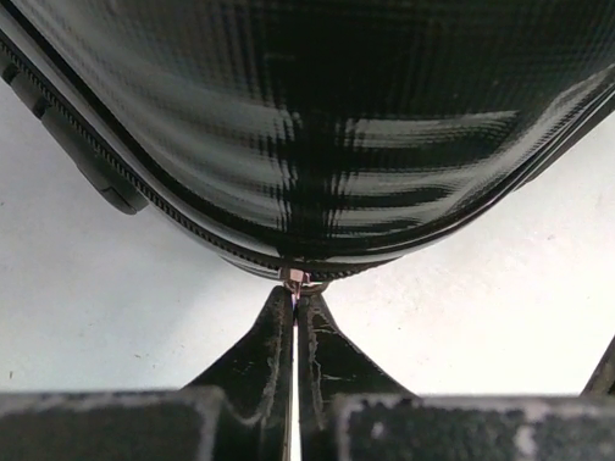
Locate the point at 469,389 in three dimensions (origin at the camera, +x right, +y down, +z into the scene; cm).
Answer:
(7.4, 7.3, 24.0)

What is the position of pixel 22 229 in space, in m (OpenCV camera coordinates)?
(-0.134, 0.000, 0.244)

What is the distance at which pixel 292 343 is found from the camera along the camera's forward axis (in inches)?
4.03

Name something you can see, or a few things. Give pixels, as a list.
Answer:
- shell (332, 99)

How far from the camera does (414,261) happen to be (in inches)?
9.82

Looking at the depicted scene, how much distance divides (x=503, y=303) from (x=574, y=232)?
0.05 meters

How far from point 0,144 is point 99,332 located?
0.344 feet

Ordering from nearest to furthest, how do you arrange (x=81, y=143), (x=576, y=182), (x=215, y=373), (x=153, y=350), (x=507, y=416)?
1. (x=507, y=416)
2. (x=215, y=373)
3. (x=81, y=143)
4. (x=153, y=350)
5. (x=576, y=182)

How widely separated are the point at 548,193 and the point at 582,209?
0.02 meters

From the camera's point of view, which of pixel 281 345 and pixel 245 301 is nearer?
pixel 281 345

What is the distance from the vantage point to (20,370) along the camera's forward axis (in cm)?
23.1

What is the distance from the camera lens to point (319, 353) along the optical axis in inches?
3.67

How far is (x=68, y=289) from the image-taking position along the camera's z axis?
239mm

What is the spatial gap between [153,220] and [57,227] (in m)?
0.04

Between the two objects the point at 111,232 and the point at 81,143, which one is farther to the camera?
the point at 111,232

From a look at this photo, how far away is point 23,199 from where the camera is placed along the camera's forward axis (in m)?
0.25

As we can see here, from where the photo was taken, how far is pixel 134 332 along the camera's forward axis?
0.24 meters

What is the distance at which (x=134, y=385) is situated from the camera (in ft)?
0.76
